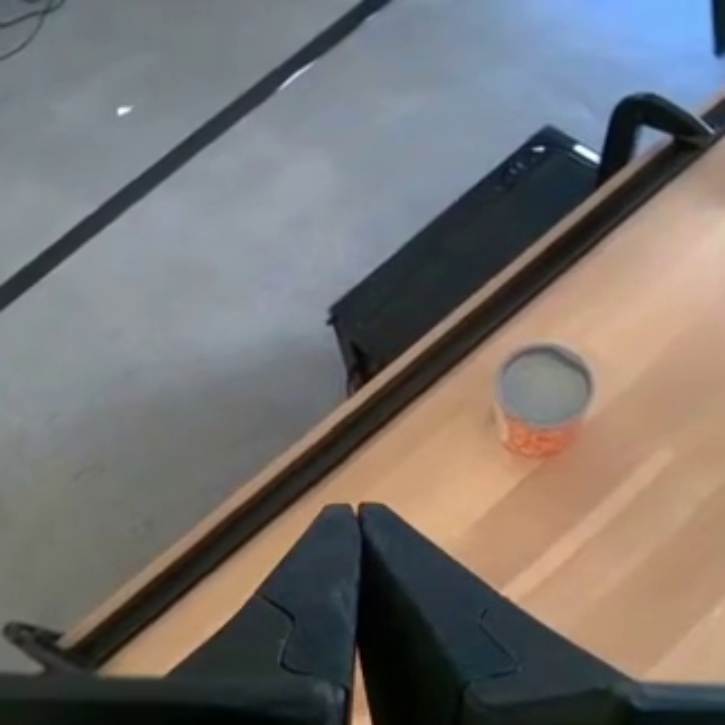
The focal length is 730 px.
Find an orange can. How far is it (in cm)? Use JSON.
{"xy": [542, 379], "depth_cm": 49.8}
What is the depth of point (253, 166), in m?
1.865
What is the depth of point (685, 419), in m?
0.518
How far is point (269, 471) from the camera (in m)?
0.563
